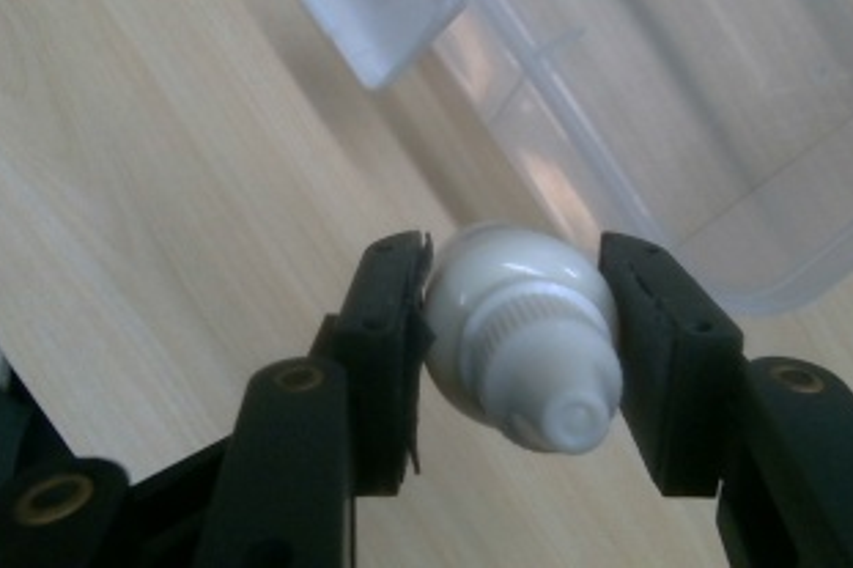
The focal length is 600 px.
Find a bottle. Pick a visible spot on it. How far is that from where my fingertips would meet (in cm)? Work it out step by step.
Where the fingertips would meet: pixel (501, 273), depth ≈ 11.2 cm
Bottle: pixel (519, 338), depth ≈ 7.7 cm
Ahead = object depth - fingertip depth = 7.7 - 11.2 = -3.5 cm
Right of the fingertips ≈ 0.0 cm
Down from the fingertips ≈ 0.6 cm
Distance = √(ahead² + right² + down²) = √((-3.5)² + 0.0² + 0.6²) = 3.6 cm
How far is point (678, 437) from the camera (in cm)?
7.6
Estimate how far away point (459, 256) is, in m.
0.094
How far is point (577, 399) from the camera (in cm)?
7.1
